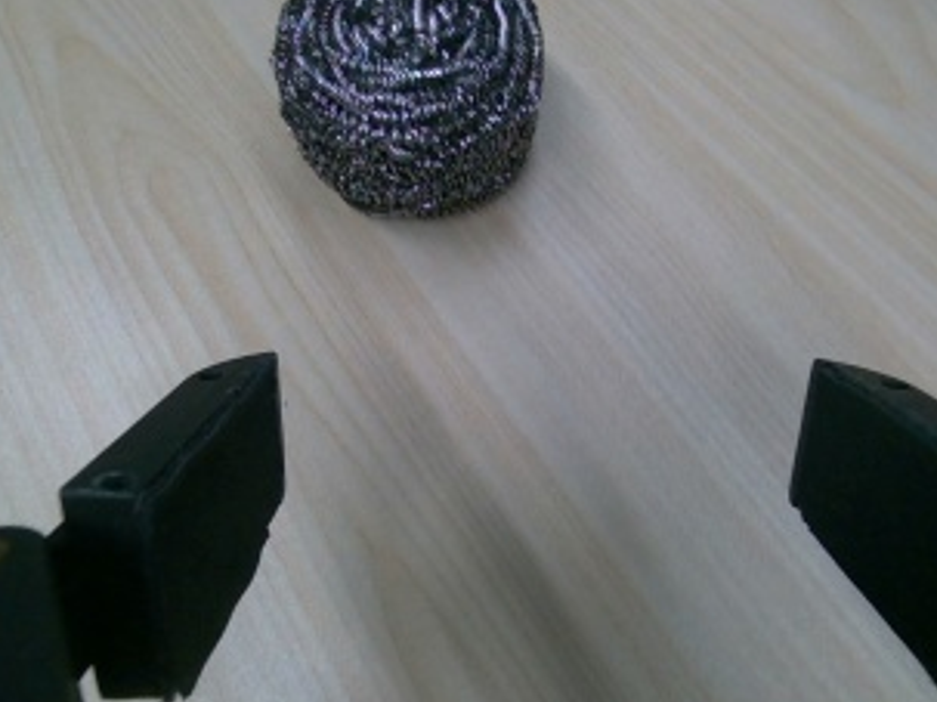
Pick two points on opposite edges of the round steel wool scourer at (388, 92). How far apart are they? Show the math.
Actual span: about 5.2 cm
Edge pixels: (282, 92), (539, 92)
Span in pixels = 539 - 282 = 257 px
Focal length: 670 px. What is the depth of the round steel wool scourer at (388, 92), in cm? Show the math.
Distance from the camera = focal length * actual span / span in pixels = 670 * 5.2 / 257 = 13.6 cm
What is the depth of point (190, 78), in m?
0.175
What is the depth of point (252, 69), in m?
0.176
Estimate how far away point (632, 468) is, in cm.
14.5
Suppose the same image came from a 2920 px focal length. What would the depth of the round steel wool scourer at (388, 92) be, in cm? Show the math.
Distance from the camera = focal length * actual span / span in pixels = 2920 * 5.2 / 257 = 59.1 cm
